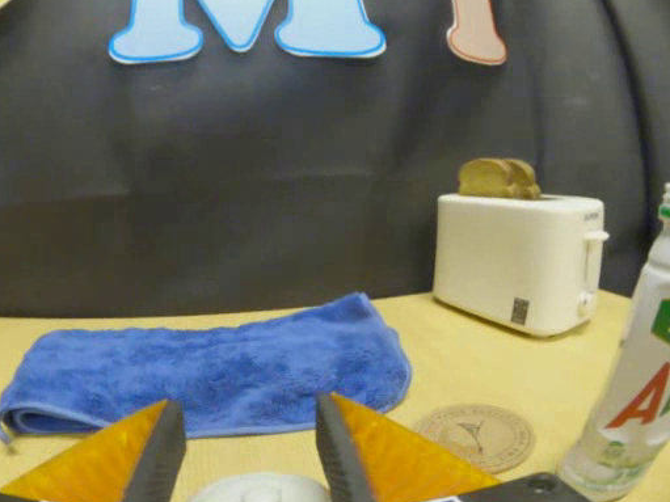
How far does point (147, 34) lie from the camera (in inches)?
18.59

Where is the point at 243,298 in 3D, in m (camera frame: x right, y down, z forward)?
(-0.133, 0.080, 0.612)

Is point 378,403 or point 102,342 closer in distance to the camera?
point 378,403

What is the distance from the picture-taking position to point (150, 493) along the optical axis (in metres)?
0.08

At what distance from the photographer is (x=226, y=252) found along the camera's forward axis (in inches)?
23.08

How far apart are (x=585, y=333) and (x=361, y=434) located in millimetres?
466

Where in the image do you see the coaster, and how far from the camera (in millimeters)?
(476,437), 270 millimeters

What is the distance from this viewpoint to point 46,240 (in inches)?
19.51

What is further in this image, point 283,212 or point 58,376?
point 283,212

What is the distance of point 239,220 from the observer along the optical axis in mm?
581

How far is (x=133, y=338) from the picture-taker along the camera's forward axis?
40.2cm

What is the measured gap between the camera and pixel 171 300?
578 mm

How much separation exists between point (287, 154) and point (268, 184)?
0.184 ft

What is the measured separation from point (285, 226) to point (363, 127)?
20.3 cm

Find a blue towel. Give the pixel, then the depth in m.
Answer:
(207, 371), 0.337 m

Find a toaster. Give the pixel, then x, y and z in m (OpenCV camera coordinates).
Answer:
(518, 260), at (0.222, 0.016, 0.475)

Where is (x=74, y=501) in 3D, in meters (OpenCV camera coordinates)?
(-0.053, 0.066, 0.064)

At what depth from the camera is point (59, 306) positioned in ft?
1.73

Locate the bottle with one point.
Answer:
(653, 362)

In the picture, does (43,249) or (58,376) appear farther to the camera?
(43,249)

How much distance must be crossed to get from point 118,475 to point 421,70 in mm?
698
